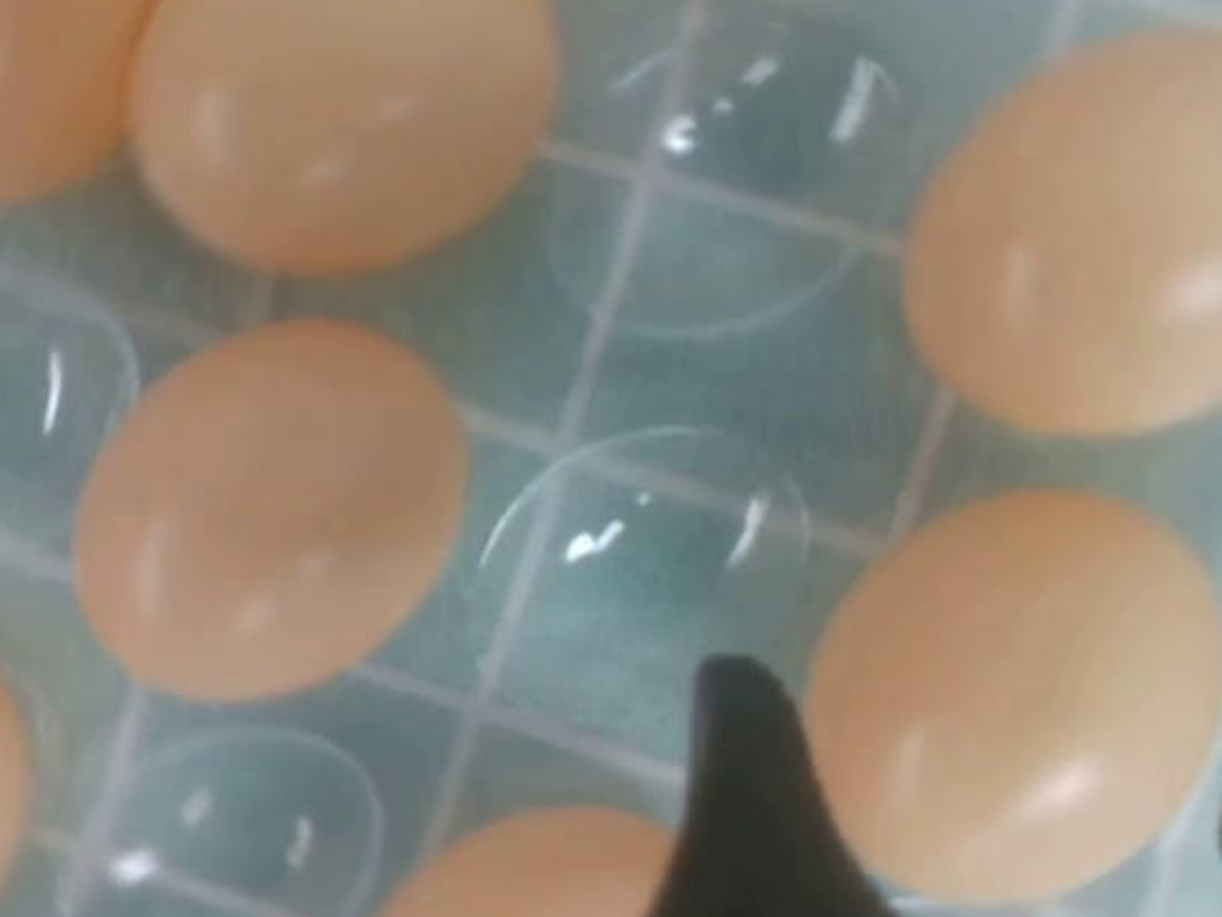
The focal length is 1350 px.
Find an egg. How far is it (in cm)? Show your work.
Pixel: (1016, 702)
Endpoints: (955, 513), (1087, 881)
Size in pixels = √((1087 - 955)² + (881 - 513)²) = 391 px
Actual size ≈ 4.8 cm
Depth = focal length · actual size / size in pixels = 1350 · 4.8 / 391 = 16.6 cm
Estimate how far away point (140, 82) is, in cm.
18.1
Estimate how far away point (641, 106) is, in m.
0.195
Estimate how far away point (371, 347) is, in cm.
18.1
